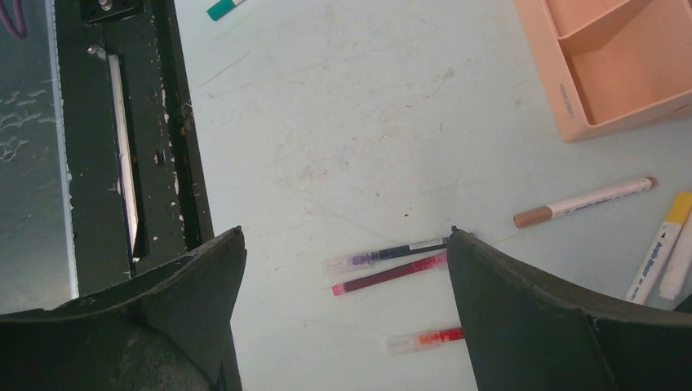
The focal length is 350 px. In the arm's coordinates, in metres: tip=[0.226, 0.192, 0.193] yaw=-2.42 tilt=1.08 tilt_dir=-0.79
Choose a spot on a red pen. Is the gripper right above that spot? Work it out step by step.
Red pen: at (433, 261)
Spot straight below the gripper: (367, 248)
Gap right in the image ≈ 0.060 m
Gap up in the image ≈ -0.012 m
Image right, in the arm's axes = (cos(yaw), sin(yaw)) = (cos(-2.42), sin(-2.42)) = (-0.751, -0.661)
Image up, in the arm's axes = (-sin(yaw), cos(yaw)) = (0.661, -0.751)
Move = gap right × image right + gap up × image up = 0.060 × (-0.751, -0.661) + (-0.012) × (0.661, -0.751) = (-0.053, -0.031) m
Target = tip + move = (0.226, 0.192) + (-0.053, -0.031) = (0.173, 0.161) m
Distance to move = √((-0.053)² + (-0.031)²) = 0.061 m
Lined up (within 0.02 m)? 0.061 ≥ 0.02, so no
